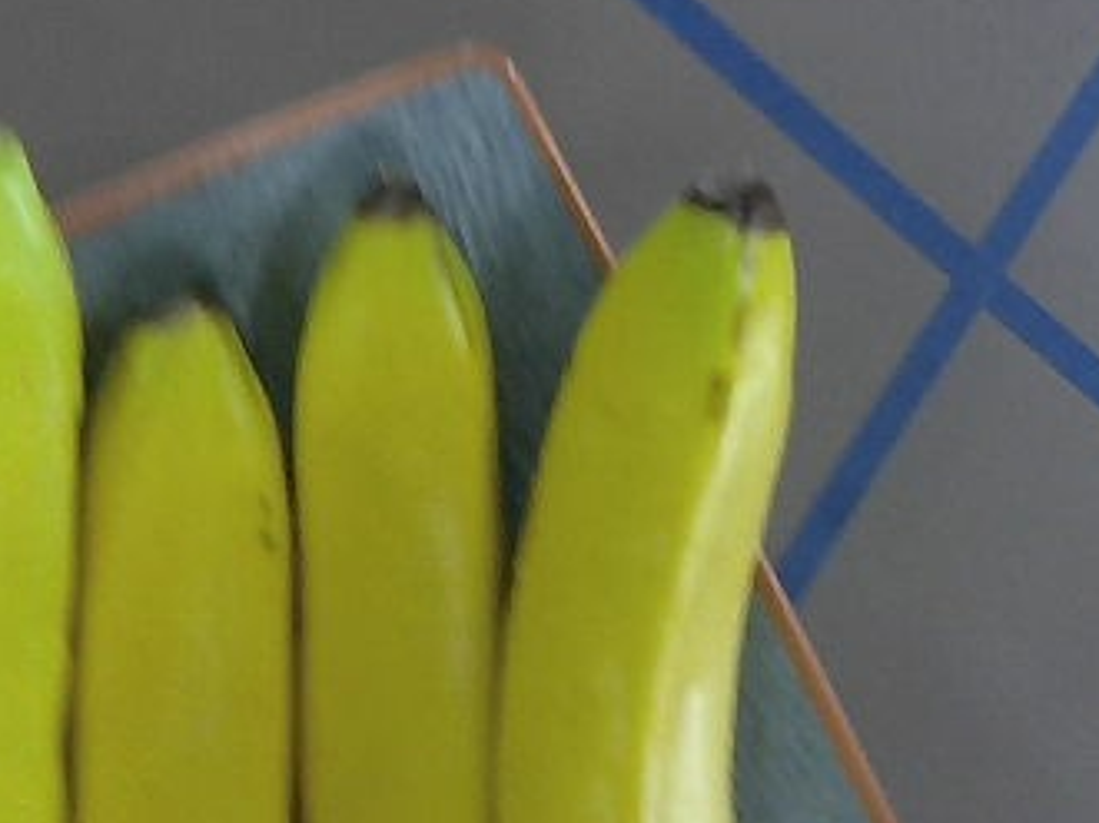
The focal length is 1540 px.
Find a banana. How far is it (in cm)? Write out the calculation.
Position in the image: (187, 628)
Edge pixels: (74, 712), (290, 709)
Size in pixels = sqrt((290 - 74)**2 + (712 - 709)**2) = 216 px
Physical size ~ 3.5 cm
Distance = focal length * physical size / size in pixels = 1540 * 3.5 / 216 = 25.0 cm
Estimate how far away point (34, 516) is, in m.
0.238
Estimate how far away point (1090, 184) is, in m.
0.387
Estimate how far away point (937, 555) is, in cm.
37.4
